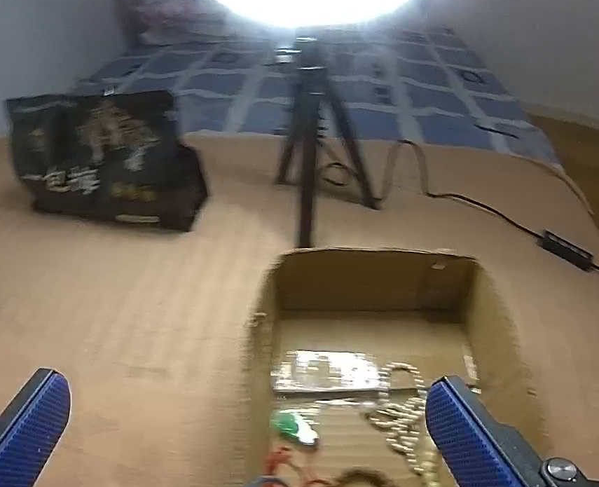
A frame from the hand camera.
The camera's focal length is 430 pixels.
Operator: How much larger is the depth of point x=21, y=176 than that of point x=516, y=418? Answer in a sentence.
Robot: The depth offset of point x=21, y=176 relative to point x=516, y=418 is 20.0 centimetres.
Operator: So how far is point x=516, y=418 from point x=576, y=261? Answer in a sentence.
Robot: The estimated distance from point x=576, y=261 to point x=516, y=418 is 25.7 centimetres.
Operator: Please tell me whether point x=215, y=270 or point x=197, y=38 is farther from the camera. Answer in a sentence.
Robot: Of point x=215, y=270 and point x=197, y=38, the one sitting further away is point x=197, y=38.
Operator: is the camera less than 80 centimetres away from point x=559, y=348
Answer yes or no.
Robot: yes
